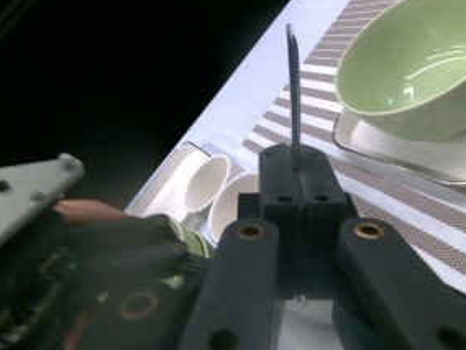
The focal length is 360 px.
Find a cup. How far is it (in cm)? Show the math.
Pixel: (219, 168)
Edge pixels: (189, 210), (229, 157)
Span in pixels = √((229 − 189)² + (210 − 157)²) = 66 px
Real span ≈ 6.2 cm
Depth = focal length × real span / span in pixels = 360 × 6.2 / 66 = 33.8 cm
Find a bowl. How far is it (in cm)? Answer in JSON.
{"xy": [424, 73], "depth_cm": 29.0}
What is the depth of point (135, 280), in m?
0.18
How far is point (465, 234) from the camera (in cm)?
21.4
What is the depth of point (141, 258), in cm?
18.2
